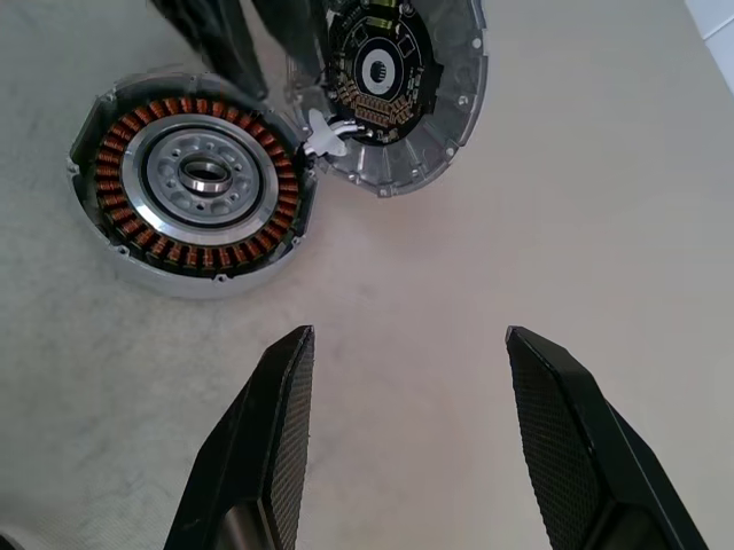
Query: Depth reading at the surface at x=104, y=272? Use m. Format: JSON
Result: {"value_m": 0.170}
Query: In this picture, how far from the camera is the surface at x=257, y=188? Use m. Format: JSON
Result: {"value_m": 0.189}
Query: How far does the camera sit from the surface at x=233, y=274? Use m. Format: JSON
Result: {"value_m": 0.176}
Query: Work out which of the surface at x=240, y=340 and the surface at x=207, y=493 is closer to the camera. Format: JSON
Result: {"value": "surface at x=207, y=493"}
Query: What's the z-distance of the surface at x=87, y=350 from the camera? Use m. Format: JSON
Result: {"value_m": 0.160}
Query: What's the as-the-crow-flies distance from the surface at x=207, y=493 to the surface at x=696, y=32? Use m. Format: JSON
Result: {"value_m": 0.718}
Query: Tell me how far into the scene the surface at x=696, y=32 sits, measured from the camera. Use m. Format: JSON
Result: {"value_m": 0.547}
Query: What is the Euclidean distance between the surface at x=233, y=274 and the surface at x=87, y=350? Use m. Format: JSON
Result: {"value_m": 0.057}
